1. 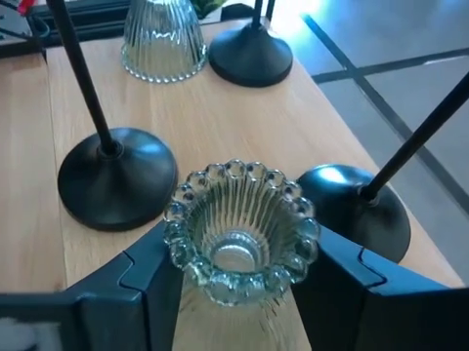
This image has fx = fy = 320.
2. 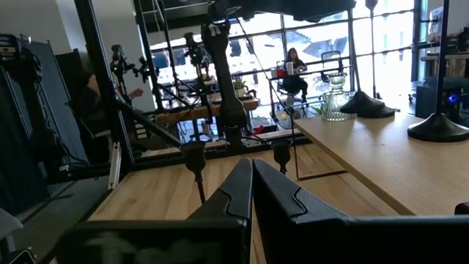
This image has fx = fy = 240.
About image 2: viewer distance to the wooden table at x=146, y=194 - 61 centimeters.
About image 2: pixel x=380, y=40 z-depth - 358 centimeters.
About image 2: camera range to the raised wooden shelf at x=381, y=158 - 29 centimeters.
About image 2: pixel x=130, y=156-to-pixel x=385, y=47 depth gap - 279 centimeters.
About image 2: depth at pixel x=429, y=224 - 4 centimeters.
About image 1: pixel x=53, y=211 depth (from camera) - 32 centimeters.
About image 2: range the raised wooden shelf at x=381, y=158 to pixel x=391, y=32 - 419 centimeters.
